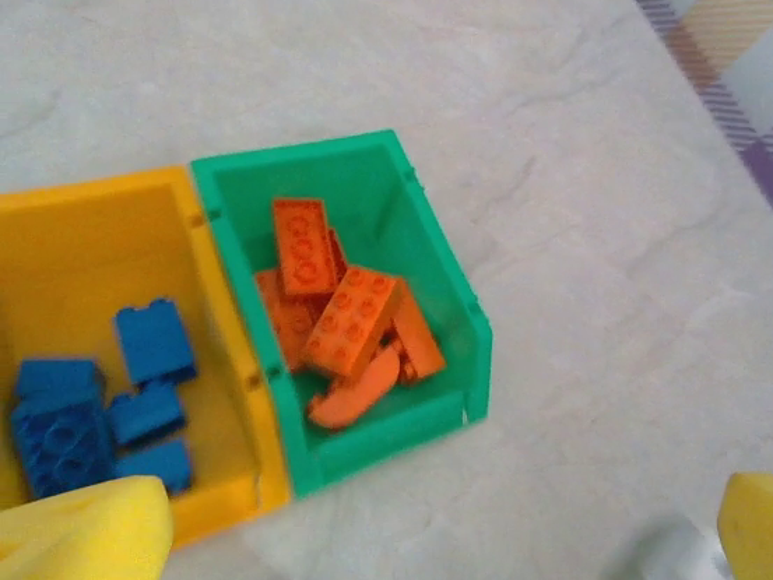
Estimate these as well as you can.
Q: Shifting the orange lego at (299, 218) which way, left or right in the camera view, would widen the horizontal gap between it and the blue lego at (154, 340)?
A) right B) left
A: A
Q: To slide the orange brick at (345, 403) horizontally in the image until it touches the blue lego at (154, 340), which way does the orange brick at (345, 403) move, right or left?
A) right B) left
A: B
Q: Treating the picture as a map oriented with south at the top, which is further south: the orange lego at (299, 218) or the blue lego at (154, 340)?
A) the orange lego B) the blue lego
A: A
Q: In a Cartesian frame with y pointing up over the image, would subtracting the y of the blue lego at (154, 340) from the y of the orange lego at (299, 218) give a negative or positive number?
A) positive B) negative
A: A
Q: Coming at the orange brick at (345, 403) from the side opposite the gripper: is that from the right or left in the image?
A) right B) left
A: B
